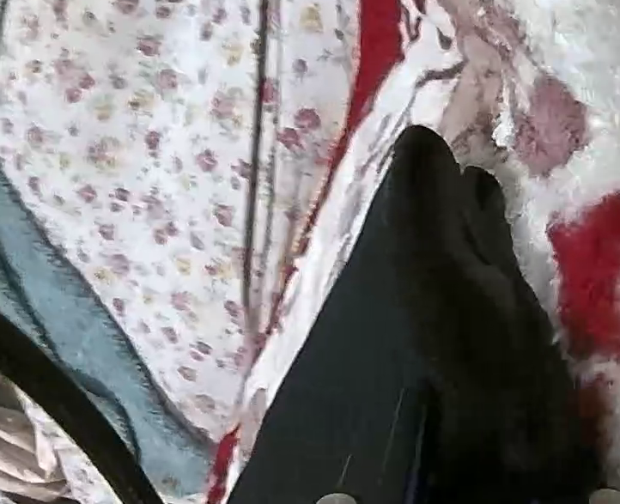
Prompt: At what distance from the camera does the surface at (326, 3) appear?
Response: The surface at (326, 3) sits about 45.5 cm away.

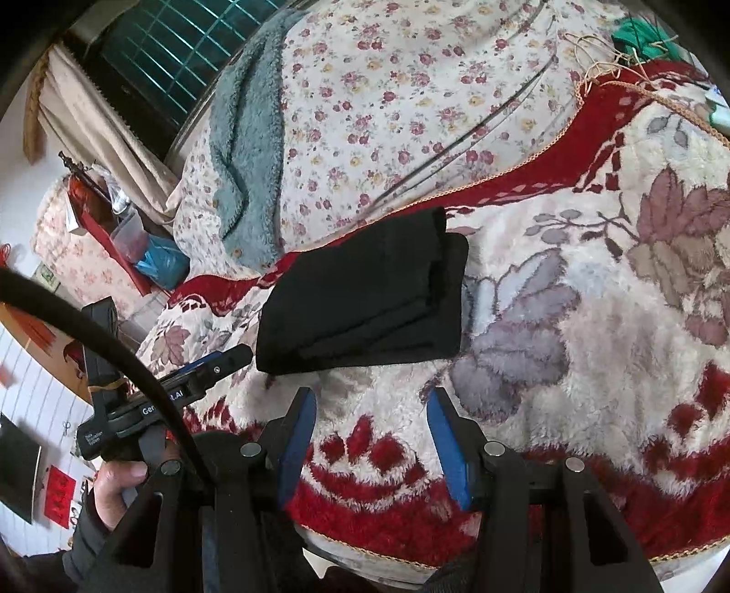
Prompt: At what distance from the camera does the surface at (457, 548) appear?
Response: The surface at (457, 548) sits about 12.7 cm away.

